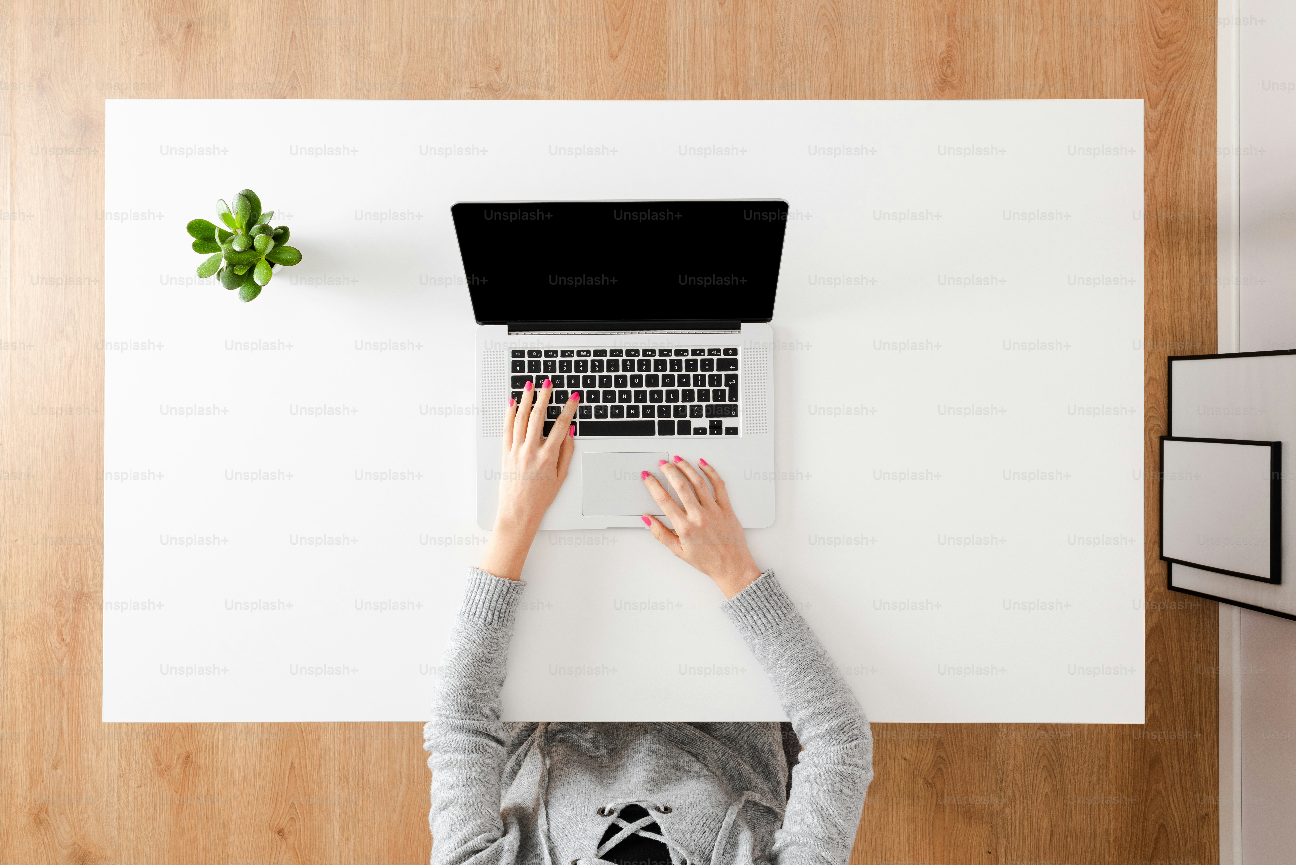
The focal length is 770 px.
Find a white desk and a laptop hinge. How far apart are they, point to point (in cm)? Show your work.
White desk: at (874, 411), depth: about 93.4 cm
Laptop hinge: at (625, 327), depth: about 92.0 cm
Difference across the image: about 31.7 cm
Depth difference = 93.4 - 92.0 = 1.4 cm
Total distance = sqrt(difference across the image^2 + depth difference^2) = sqrt(31.7^2 + 1.4^2) = 31.7 cm
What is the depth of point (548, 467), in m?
0.90
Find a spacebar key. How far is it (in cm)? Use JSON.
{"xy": [617, 427], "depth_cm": 91.9}
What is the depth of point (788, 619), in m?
0.89
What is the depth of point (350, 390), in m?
0.94
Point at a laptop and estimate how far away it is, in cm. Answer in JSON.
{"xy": [630, 343], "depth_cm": 92.0}
